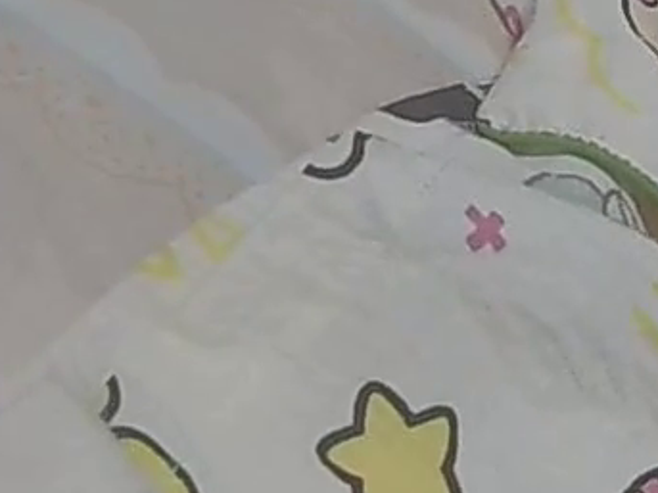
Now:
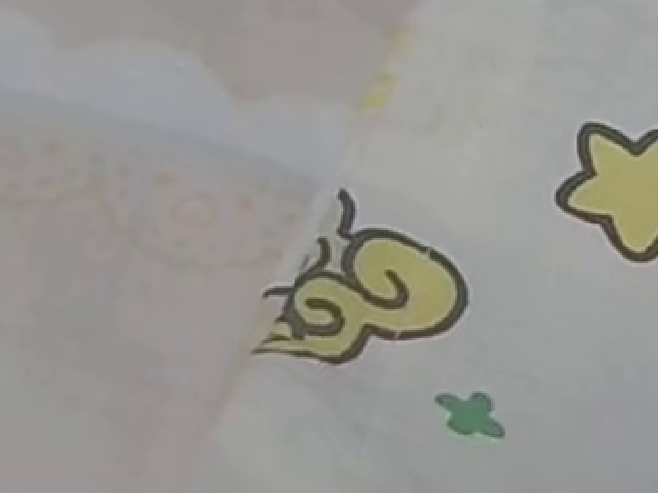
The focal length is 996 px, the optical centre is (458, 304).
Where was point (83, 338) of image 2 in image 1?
out of view
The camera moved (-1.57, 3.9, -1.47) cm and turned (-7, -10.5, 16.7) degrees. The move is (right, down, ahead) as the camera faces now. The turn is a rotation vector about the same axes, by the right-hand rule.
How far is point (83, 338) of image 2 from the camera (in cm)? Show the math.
Same point in image 1: out of view, so can't triangulate
Estimated depth ≈ 11.9 cm
